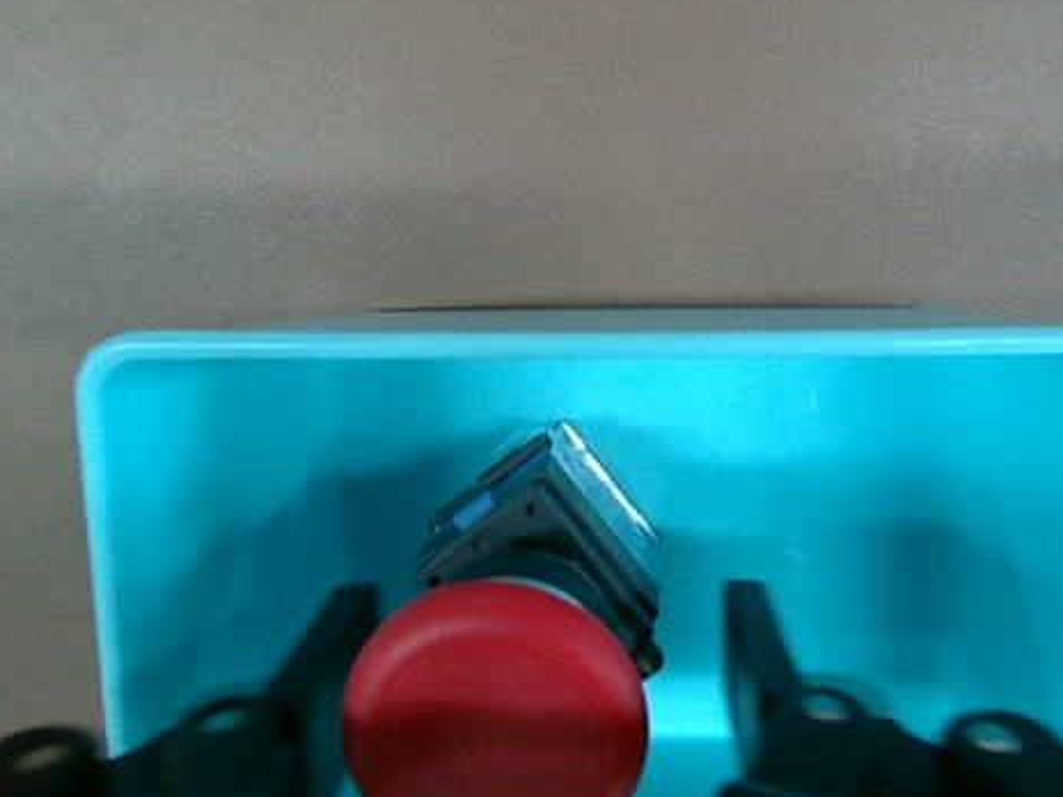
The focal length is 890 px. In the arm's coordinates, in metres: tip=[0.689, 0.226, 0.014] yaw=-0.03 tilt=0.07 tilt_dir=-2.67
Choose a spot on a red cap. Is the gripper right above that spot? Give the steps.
Red cap: at (495, 715)
Going straight down, the gripper lands at: (566, 563)
Error right in the image ≈ 0.001 m
Error up in the image ≈ 0.018 m, after correcting for the viewing angle (in raw pixels, the point is below the landing spot)
Image right, in the arm's axes = (cos(yaw), sin(yaw)) = (cos(-0.03), sin(-0.03)) = (1.000, -0.030)
Image up, in the arm's axes = (-sin(yaw), cos(yaw)) = (0.030, 1.000)
Move = error right × image right + error up × image up = 0.001 × (1.000, -0.030) + 0.018 × (0.030, 1.000) = (0.002, 0.018) m
Target = tip + move = (0.689, 0.226) + (0.002, 0.018) = (0.691, 0.244) m
Distance to move = √(0.002² + 0.018²) = 0.018 m
Lined up (within 0.02 m)? 0.018 < 0.02, so yes
